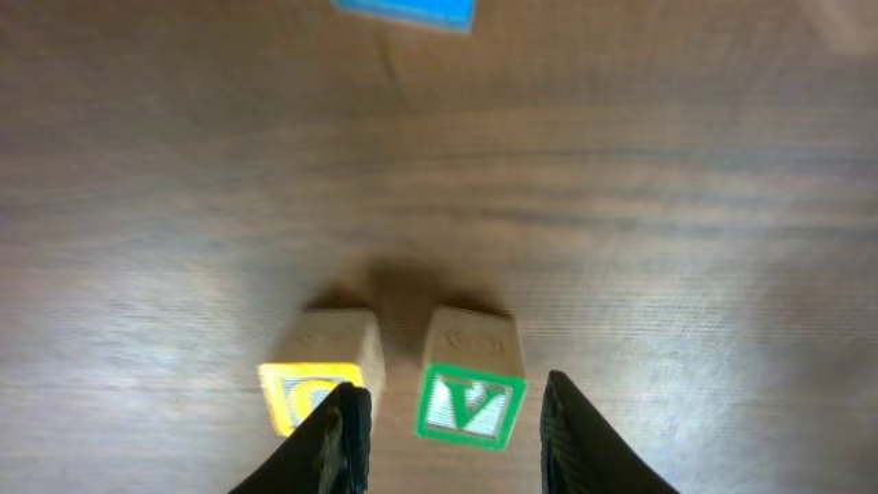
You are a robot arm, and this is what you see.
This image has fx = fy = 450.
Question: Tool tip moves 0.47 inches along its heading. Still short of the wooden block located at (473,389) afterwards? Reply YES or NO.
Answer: YES.

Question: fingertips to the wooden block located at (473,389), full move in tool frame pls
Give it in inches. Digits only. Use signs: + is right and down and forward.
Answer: 0.4, 0.9, 1.1

